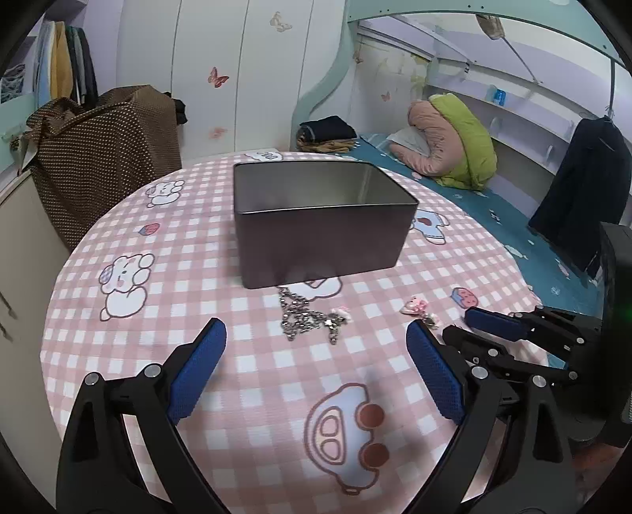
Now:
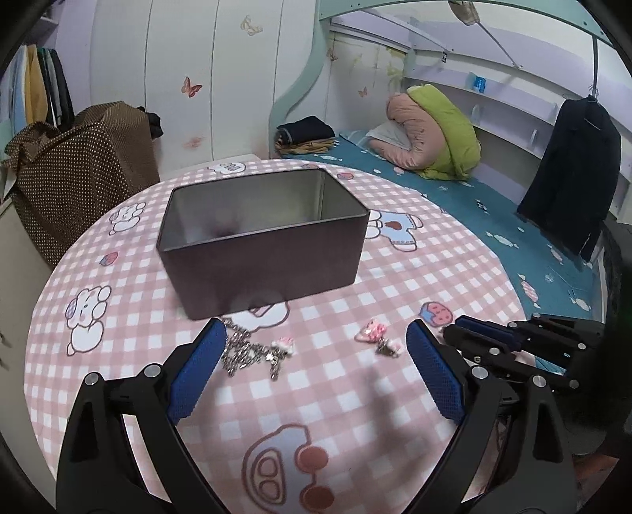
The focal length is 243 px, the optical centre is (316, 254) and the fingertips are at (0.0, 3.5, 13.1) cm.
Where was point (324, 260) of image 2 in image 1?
[377, 240]
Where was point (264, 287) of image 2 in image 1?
[320, 261]
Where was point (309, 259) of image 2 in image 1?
[366, 238]
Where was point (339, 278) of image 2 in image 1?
[385, 260]
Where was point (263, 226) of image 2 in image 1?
[324, 203]
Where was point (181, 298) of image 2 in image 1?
[240, 266]
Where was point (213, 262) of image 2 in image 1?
[279, 231]
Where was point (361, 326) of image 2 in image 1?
[405, 302]
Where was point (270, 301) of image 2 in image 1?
[324, 276]
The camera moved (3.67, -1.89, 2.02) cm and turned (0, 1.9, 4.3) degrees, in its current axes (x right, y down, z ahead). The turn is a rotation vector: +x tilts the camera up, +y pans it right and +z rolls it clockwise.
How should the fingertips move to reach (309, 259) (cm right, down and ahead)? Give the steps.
Match in image 1: (366, 238)
Lens distortion: small
Without the rotation = (366, 238) rotated by (0, -1.9, -4.3) degrees = (356, 235)
Disparity in x = 356 - 309 = 47 px
Pixels from centre = 356 - 316 = 40 px
Depth = (focal length * move right - pixels from centre * move ahead) / disparity = (243 * 3.67 - 40 * 2.02) / 47 = (891.81 - 80.8) / 47 = 811.01 / 47 = 17.3 cm
Right of the camera = (x - centre x) * depth / focal length = (309 - 316) * 17.3 / 243 = -0.5 cm
Down from the camera = (y - centre y) * depth / focal length = (259 - 254) * 17.3 / 243 = 0.4 cm
Offset = (right, down, depth) - fingertips = (-0.5, 0.4, 17.3) - (0.0, 3.5, 13.1) = (-0.5, -3.1, 4.2) cm
Would the fingertips close on that exact spot? no
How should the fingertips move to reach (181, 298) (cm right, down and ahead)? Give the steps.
Match in image 1: (240, 266)
Lens distortion: too large to triangulate
Depth by eye ≈ 14.5 cm
Right of the camera ≈ -9.2 cm
Down from the camera ≈ 3.0 cm
Offset = (right, down, depth) - fingertips = (-9.2, 3.0, 14.5) - (0.0, 3.5, 13.1) = (-9.2, -0.5, 1.4) cm
Would the fingertips close on that exact spot? no
